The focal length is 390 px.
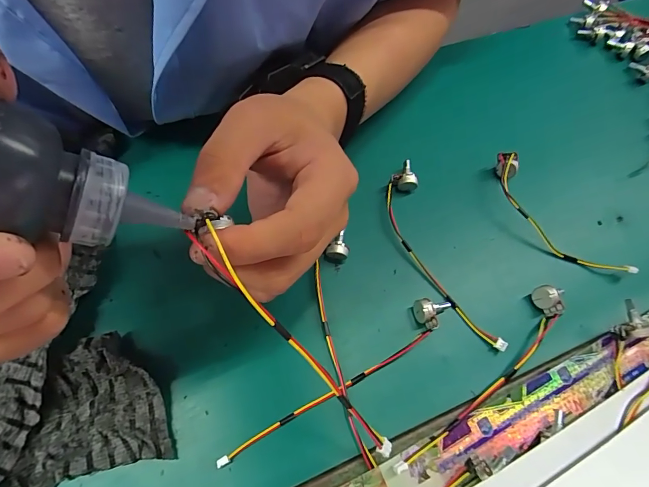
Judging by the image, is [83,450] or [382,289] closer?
[83,450]

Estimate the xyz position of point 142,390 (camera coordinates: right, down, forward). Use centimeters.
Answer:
(-11.1, 9.0, 23.5)

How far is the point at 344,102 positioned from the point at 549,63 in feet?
1.05

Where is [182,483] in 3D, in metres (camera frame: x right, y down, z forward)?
(-0.082, 0.139, 0.223)

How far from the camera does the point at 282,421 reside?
239 millimetres

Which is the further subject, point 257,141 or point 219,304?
point 219,304

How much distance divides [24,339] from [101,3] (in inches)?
6.85

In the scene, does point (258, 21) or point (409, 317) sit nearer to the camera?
point (258, 21)

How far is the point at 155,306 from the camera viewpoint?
0.27 m

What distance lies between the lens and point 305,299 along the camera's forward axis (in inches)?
10.79

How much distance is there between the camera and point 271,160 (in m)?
0.19

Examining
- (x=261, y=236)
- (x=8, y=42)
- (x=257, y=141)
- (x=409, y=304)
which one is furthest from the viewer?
(x=409, y=304)

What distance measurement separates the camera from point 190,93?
10.81 inches

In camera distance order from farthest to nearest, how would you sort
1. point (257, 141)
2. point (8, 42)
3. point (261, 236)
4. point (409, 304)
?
point (409, 304)
point (8, 42)
point (257, 141)
point (261, 236)

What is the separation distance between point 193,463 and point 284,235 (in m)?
0.17

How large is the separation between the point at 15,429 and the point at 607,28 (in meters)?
0.62

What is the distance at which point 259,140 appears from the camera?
0.581 ft

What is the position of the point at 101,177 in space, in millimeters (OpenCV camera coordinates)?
(-69, -21, 119)

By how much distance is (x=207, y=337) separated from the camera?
26.2cm

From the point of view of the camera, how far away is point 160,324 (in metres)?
0.26

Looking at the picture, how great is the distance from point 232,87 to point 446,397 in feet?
0.88

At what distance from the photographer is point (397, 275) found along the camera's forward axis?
29.1 cm

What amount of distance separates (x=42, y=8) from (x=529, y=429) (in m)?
0.37
